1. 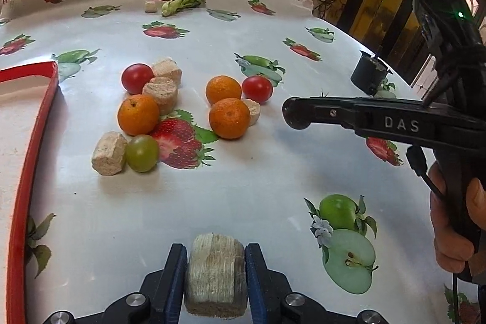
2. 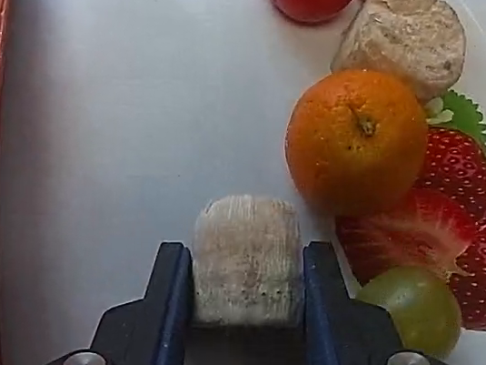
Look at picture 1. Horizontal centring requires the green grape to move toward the right.
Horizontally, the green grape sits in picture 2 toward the right.
